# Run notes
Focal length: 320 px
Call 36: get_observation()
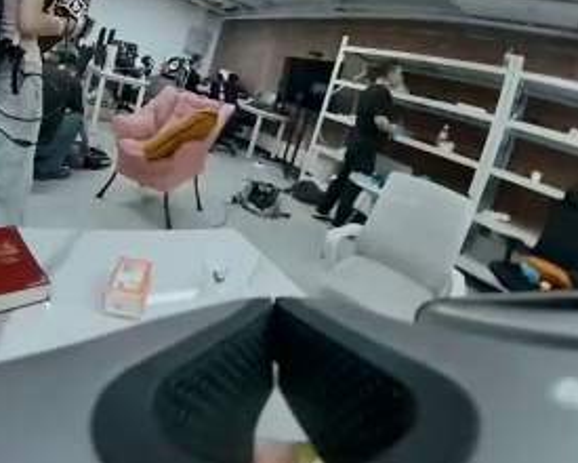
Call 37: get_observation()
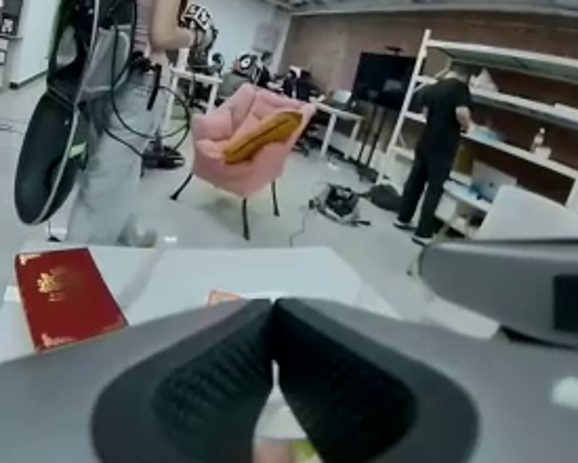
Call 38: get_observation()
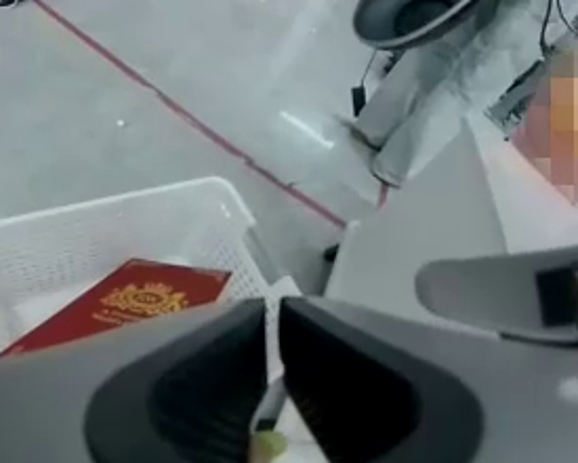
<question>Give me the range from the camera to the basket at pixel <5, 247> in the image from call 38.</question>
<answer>Relative to the camera, the basket at pixel <5, 247> in the image from call 38 sits at a depth of 0.28 m.</answer>
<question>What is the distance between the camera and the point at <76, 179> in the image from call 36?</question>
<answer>The camera is separated from the point at <76, 179> in the image from call 36 by 2.08 m.</answer>
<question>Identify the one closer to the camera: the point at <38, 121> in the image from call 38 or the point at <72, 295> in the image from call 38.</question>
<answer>Comparing how far the point at <38, 121> in the image from call 38 and the point at <72, 295> in the image from call 38 are from the camera, the nearer is the point at <72, 295> in the image from call 38.</answer>
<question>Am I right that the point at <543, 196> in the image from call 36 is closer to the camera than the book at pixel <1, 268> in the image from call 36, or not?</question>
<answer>no</answer>
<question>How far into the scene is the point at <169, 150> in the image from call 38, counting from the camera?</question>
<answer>Measured from the camera, the point at <169, 150> in the image from call 38 is 0.67 m away.</answer>
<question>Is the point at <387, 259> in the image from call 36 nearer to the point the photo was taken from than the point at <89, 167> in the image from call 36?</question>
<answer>yes</answer>
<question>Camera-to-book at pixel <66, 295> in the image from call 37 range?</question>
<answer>The z-distance from the camera to the book at pixel <66, 295> in the image from call 37 is 0.56 m.</answer>
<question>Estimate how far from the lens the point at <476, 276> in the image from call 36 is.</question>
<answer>From where the picture was taken, the point at <476, 276> in the image from call 36 is about 2.77 m away.</answer>
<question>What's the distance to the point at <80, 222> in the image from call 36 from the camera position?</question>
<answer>The distance from the camera to the point at <80, 222> in the image from call 36 is 1.67 m.</answer>
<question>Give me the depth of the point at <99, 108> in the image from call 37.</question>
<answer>Relative to the camera, the point at <99, 108> in the image from call 37 sits at a depth of 0.83 m.</answer>
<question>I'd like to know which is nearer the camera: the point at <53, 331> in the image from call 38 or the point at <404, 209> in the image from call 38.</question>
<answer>Between the point at <53, 331> in the image from call 38 and the point at <404, 209> in the image from call 38, the one closer to the camera is the point at <53, 331> in the image from call 38.</answer>
